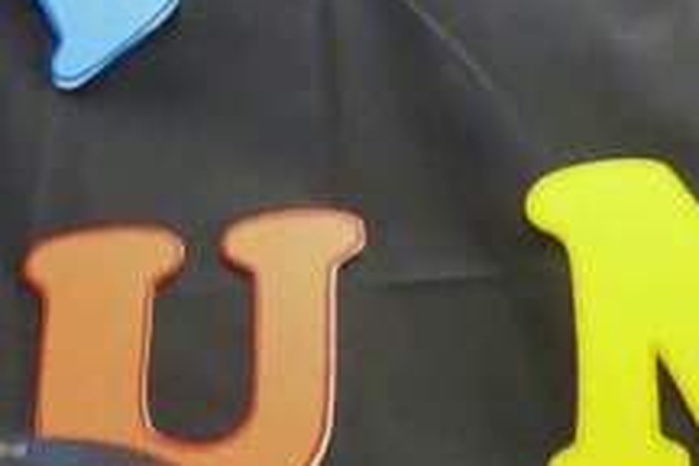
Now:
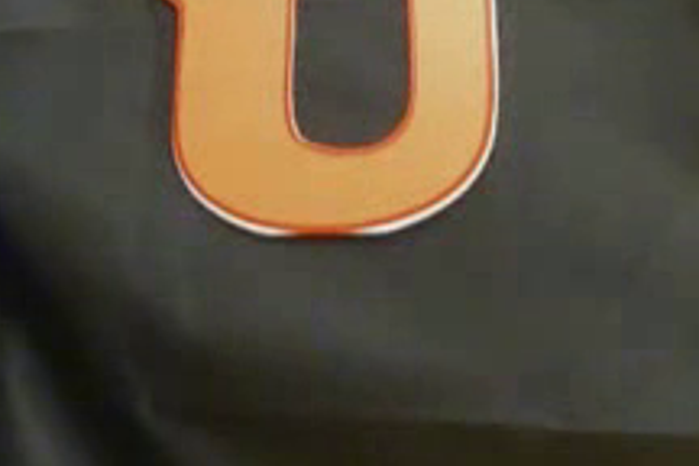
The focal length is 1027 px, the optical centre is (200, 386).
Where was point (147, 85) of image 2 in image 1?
[14, 372]
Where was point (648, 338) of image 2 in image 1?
out of view
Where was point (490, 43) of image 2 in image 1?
[329, 342]
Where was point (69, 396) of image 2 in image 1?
out of view
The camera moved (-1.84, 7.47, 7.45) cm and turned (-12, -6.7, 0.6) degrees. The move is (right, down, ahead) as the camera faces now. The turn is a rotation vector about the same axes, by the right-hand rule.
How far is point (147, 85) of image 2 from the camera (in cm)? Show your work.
In image 1: (14, 372)
Lens distortion: too large to triangulate
Depth by eye ≈ 83.6 cm
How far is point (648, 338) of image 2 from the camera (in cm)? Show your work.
In image 1: out of view, so can't triangulate
Depth by eye ≈ 66.2 cm
